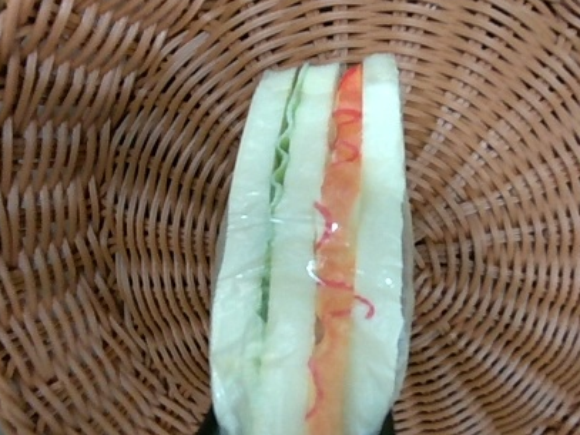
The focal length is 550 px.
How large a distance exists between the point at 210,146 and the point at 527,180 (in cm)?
12.0

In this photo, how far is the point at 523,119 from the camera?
0.643ft

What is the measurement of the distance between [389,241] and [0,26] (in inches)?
5.17

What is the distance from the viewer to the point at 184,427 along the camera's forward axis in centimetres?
24.2

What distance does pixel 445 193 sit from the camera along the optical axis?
8.14 inches

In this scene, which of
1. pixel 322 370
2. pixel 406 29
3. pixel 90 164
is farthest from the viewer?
pixel 90 164

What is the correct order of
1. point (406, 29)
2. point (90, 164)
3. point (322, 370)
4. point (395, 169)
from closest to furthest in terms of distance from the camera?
point (322, 370) → point (395, 169) → point (406, 29) → point (90, 164)

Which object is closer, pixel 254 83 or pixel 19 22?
pixel 19 22

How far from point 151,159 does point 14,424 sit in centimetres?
10.8

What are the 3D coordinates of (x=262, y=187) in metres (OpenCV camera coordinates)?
(-0.007, -0.008, 0.157)

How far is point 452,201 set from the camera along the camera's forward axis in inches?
8.15

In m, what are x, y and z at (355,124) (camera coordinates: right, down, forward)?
(0.020, -0.027, 0.163)

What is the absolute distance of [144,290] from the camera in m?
0.234

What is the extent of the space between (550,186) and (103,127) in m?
0.170

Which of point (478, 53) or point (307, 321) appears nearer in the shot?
point (307, 321)

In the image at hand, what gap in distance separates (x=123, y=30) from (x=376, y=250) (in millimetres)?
120

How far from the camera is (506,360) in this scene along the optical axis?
0.713 feet

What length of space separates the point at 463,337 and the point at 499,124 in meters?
0.085

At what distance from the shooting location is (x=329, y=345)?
0.435 ft

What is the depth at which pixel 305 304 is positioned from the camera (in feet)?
0.451

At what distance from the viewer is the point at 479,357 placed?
0.218 metres

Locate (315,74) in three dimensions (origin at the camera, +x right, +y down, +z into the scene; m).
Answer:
(0.009, -0.046, 0.179)

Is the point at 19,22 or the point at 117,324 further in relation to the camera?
the point at 117,324
